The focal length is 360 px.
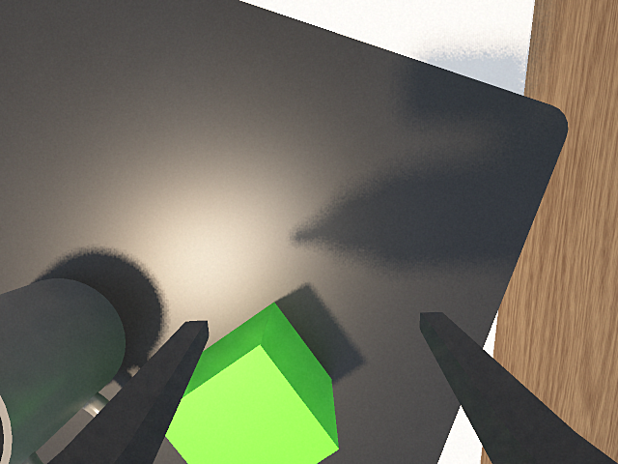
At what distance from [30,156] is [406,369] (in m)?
0.248

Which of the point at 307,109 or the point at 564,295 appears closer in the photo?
the point at 307,109

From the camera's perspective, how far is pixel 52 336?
162 mm

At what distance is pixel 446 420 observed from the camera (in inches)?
8.51

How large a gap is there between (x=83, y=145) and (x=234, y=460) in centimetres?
18.0

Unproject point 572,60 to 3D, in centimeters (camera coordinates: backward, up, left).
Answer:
(-105.9, 50.9, -78.2)

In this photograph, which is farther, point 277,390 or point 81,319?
point 81,319

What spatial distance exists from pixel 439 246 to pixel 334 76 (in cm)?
11.1

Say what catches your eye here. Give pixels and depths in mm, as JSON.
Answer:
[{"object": "mug", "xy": [53, 361], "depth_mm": 156}, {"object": "block", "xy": [257, 399], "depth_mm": 153}]

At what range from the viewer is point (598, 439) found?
1.199m

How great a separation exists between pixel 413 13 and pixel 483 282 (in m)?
0.153

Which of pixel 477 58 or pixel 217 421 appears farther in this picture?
pixel 477 58

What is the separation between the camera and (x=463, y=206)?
201mm

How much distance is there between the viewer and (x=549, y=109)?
0.195 meters

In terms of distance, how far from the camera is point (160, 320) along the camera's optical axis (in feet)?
0.689

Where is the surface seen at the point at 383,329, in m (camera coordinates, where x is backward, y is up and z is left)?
(-0.210, -0.057, -0.044)

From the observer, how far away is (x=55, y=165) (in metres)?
0.200

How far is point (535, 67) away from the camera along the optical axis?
41.79 inches
